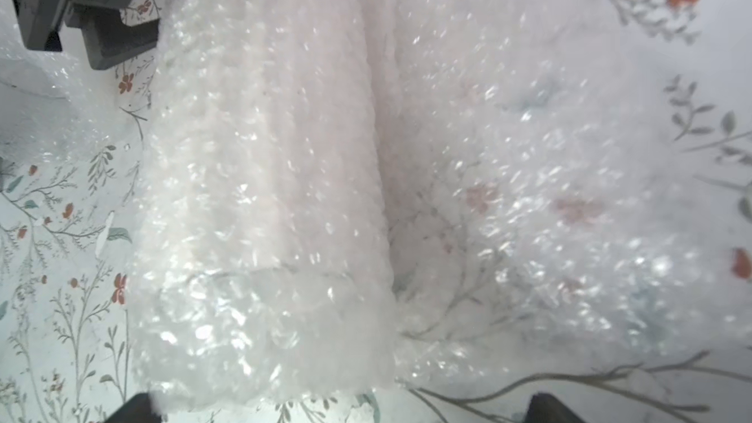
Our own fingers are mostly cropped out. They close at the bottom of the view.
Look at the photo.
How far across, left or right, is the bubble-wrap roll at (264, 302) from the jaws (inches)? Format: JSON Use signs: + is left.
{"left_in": 0.9}
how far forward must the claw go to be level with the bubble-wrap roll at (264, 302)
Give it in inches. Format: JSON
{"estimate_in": 0.7}
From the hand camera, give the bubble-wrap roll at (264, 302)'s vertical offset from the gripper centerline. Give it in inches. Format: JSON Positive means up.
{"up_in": 0.7}
